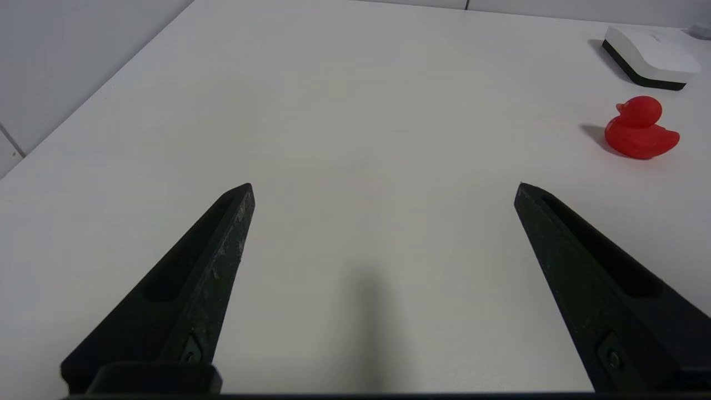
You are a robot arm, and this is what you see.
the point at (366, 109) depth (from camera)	33.5cm
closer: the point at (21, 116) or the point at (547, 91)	The point at (21, 116)
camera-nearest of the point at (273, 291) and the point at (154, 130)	The point at (273, 291)
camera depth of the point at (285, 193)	25.2cm
